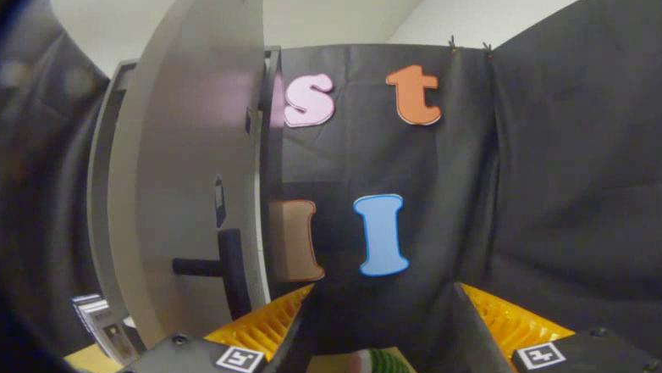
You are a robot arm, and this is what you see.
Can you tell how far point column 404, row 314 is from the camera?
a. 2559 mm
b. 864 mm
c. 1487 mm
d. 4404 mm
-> b. 864 mm
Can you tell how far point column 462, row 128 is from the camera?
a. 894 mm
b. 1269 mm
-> a. 894 mm
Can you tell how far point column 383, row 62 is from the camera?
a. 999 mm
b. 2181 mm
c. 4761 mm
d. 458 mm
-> a. 999 mm
